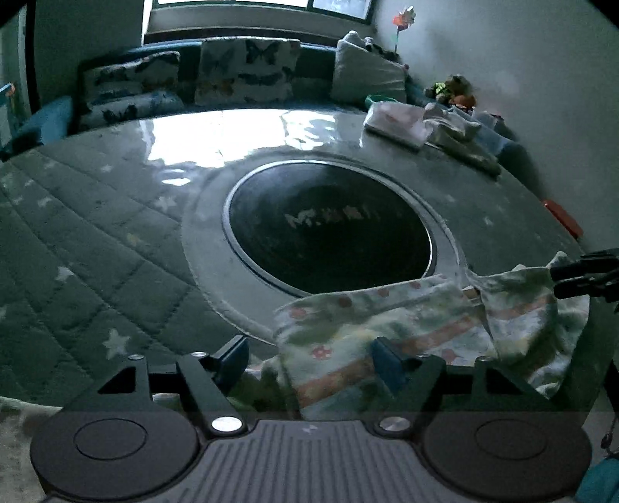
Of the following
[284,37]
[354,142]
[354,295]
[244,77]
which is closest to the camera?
[354,295]

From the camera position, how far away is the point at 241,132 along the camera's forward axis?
0.406m

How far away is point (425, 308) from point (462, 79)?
2.153 m

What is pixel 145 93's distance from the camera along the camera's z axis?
3.727 ft

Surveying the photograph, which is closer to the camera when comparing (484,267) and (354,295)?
(354,295)

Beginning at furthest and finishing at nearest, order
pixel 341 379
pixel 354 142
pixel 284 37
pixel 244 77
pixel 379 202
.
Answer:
pixel 284 37, pixel 244 77, pixel 354 142, pixel 379 202, pixel 341 379

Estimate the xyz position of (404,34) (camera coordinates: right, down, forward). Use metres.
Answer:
(0.811, -2.058, 1.751)

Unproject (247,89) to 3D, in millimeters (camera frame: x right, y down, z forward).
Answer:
(-372, -1055, 1394)

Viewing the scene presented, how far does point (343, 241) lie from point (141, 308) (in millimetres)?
196

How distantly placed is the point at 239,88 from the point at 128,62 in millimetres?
722

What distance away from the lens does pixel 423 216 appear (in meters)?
0.343

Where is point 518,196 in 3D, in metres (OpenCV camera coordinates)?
(0.462, -0.168, 0.502)

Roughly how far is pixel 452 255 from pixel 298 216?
17.8 centimetres

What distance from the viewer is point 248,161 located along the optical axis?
351 millimetres

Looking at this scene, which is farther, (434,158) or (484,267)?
(434,158)

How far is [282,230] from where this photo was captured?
27.7cm

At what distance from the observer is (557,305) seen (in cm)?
23.1

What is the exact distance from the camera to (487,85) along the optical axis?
136.2cm

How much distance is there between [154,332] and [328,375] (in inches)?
4.97

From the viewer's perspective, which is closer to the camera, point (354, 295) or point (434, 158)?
point (354, 295)

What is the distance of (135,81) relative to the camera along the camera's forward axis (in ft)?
3.542

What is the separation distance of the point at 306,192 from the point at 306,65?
1.731 meters

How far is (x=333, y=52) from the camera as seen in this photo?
1535 mm
